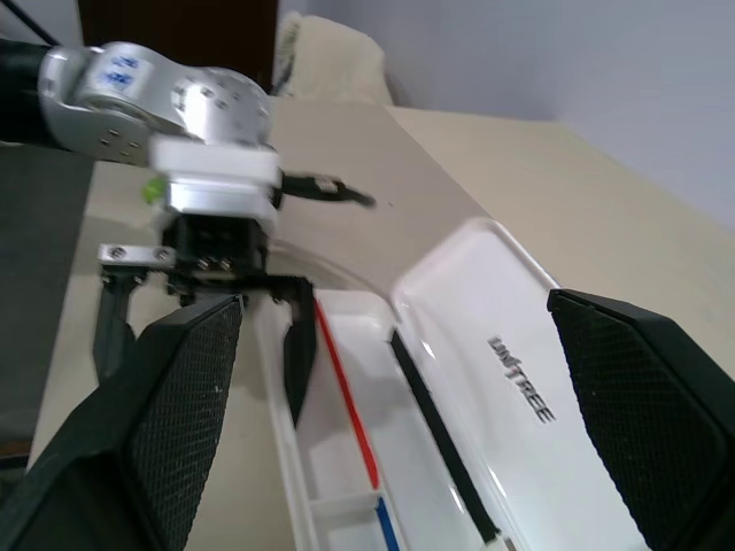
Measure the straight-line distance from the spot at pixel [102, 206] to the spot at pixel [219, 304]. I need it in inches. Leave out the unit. 13.0
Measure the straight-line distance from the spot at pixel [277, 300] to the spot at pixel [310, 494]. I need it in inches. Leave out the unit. 3.8
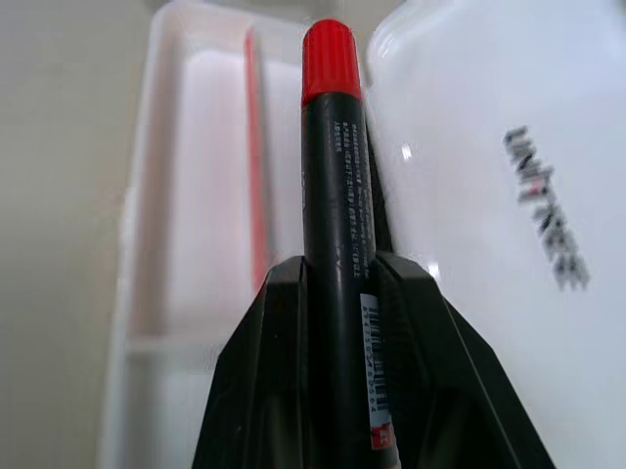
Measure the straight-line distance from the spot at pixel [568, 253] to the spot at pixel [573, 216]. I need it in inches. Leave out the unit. 0.4
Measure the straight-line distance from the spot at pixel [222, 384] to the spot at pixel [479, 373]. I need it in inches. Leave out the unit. 1.6
